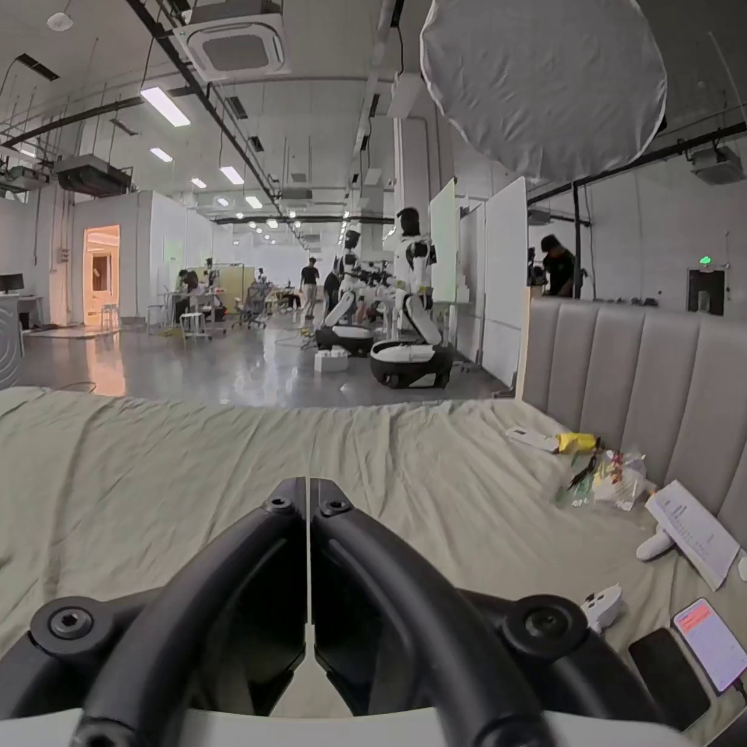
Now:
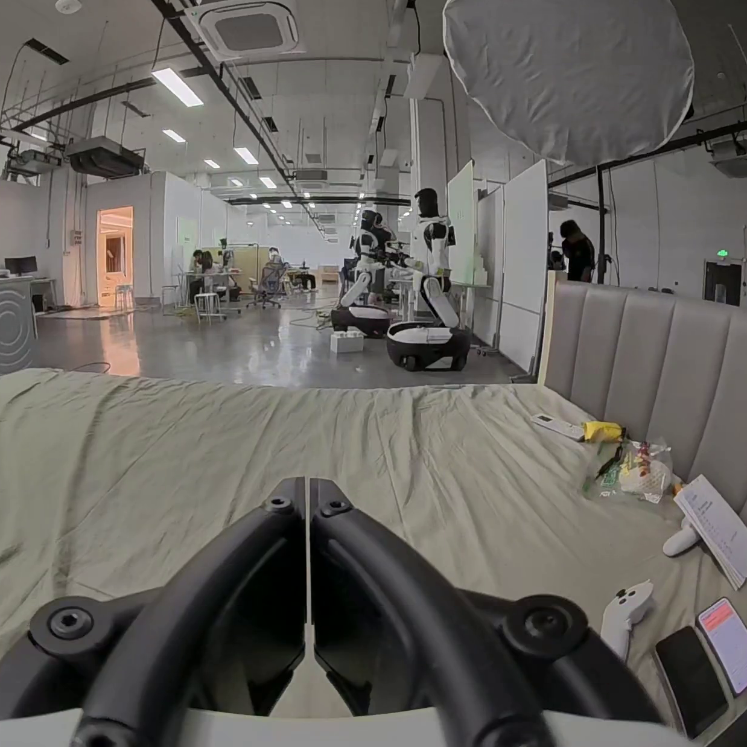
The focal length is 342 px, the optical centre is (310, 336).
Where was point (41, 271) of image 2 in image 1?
[28, 288]
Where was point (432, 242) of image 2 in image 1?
[414, 261]
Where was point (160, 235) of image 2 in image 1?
[146, 254]
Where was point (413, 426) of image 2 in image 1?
[390, 443]
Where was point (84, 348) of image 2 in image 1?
[70, 367]
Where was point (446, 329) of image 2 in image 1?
[429, 346]
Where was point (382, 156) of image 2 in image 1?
[366, 175]
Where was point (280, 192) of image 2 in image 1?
[266, 212]
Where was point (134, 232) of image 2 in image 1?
[120, 250]
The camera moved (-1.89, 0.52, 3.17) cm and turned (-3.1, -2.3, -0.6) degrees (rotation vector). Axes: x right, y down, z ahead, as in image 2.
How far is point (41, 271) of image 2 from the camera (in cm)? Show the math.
Same point in image 1: (28, 288)
Lens distortion: too large to triangulate
Estimated depth ≈ 593.7 cm
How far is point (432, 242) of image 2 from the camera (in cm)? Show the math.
Same point in image 1: (414, 261)
Lens distortion: too large to triangulate
Estimated depth ≈ 258.0 cm
